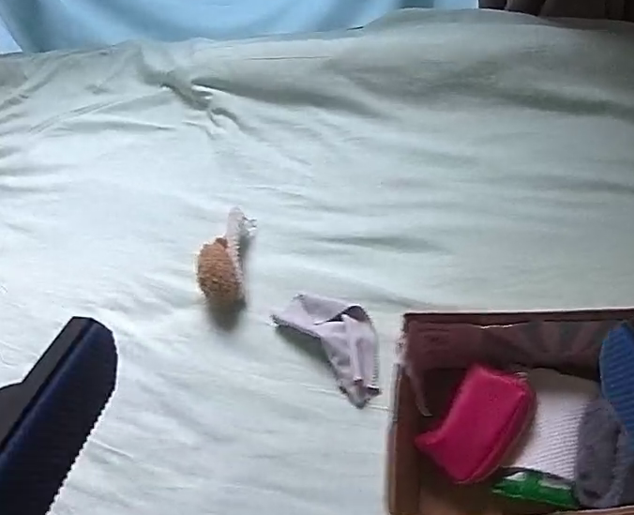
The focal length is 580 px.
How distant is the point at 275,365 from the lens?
56.8 cm

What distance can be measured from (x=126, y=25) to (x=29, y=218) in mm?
635

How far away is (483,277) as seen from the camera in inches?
22.71

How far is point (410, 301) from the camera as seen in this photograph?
58.0 cm

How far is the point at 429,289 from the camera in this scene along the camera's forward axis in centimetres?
58.3

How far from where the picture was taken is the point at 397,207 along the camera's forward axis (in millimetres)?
648

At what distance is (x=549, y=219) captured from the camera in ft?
1.96

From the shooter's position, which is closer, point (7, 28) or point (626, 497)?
point (626, 497)

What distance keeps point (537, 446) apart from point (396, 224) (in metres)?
0.30

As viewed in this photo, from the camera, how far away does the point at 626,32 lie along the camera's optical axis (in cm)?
68.9

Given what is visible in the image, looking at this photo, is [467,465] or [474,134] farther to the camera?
[474,134]

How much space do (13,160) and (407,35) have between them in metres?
0.64

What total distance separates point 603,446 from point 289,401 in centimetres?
28.8

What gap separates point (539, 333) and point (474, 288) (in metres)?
0.13

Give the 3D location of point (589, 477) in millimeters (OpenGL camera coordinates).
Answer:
(204, -179, -388)

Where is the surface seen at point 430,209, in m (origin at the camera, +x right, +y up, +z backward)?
(0.127, 0.053, -0.637)

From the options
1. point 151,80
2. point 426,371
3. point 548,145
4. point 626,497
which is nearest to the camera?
point 626,497

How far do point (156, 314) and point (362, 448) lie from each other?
269mm

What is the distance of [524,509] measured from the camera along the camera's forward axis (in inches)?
16.99

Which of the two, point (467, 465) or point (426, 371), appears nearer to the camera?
point (467, 465)

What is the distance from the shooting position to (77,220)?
0.72 metres

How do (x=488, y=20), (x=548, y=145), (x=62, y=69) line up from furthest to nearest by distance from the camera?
(x=62, y=69) → (x=488, y=20) → (x=548, y=145)

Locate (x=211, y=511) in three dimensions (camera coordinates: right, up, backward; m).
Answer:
(-0.098, -0.236, -0.488)
